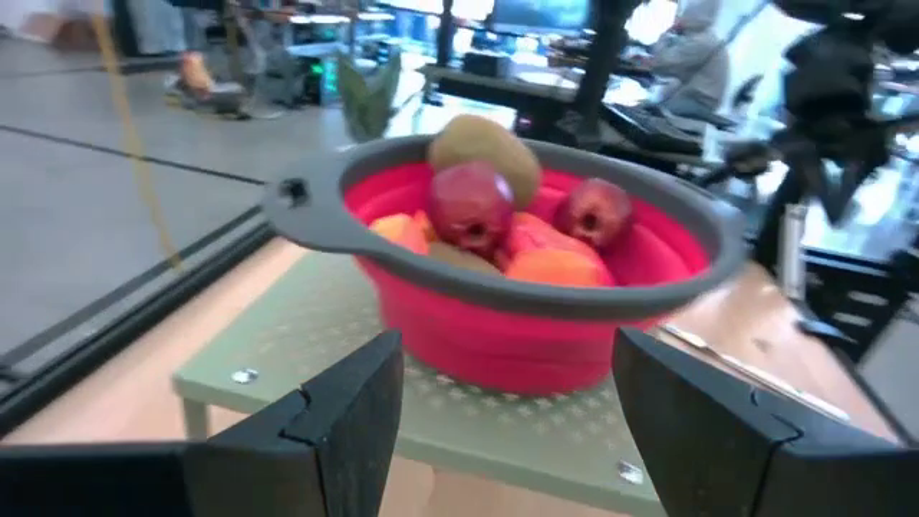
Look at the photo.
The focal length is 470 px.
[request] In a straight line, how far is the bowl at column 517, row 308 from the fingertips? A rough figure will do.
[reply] Roughly 5 cm.
